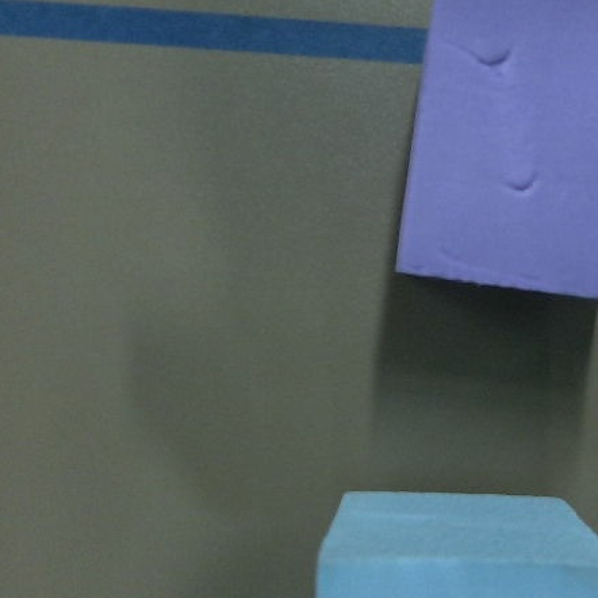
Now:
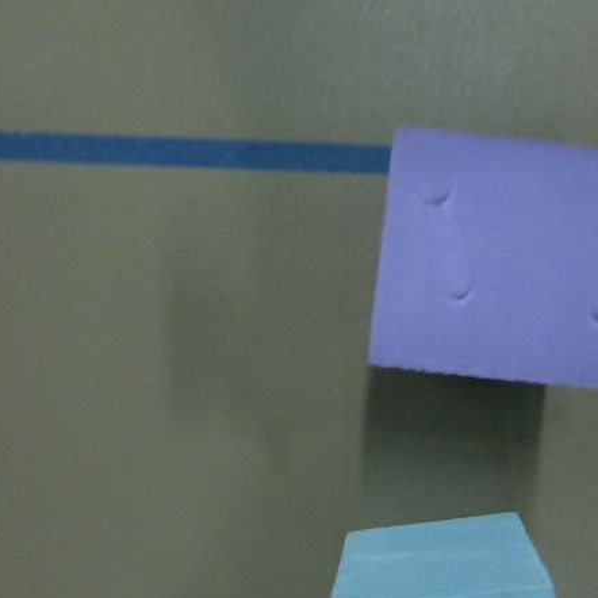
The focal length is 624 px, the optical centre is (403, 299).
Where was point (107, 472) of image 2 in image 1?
[65, 420]
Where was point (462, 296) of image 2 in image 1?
[524, 187]
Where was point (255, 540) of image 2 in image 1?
[244, 501]
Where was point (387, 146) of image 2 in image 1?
[410, 28]
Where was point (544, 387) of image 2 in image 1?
[595, 321]
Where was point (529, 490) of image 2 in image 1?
[569, 445]
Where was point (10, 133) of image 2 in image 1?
out of view
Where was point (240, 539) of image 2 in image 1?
[226, 500]
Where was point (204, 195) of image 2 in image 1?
[184, 82]
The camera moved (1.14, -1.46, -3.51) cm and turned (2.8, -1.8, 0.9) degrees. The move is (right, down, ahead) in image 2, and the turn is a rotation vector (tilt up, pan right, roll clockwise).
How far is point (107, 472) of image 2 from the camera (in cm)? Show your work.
Match in image 1: (65, 420)
Lens distortion: small
Corrected for the turn = (65, 420) rotated by (-2.8, 1.8, -0.9) degrees = (89, 455)
Parallax in x = 89 - 107 = -18 px
Pixels from centre = 89 - 403 = -314 px
Depth = (focal length · move right - pixels from centre · move ahead) / parallax = (624 · 1.14 - (-314) · (-3.51)) / (-18) = (711.36 - 1102.14) / (-18) = -390.78 / (-18) = 21.7 cm
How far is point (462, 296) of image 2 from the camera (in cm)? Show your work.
Match in image 1: (524, 187)
Lens distortion: small
Corrected for the turn = (524, 187) rotated by (-2.8, 1.8, -0.9) degrees = (542, 216)
Parallax in x = 542 - 462 = 80 px
Pixels from centre = 542 - 403 = 139 px
Depth = (focal length · move right - pixels from centre · move ahead) / parallax = (624 · 1.14 - 139 · (-3.51)) / 80 = (711.36 - (-487.89)) / 80 = 1199.25 / 80 = 15.0 cm
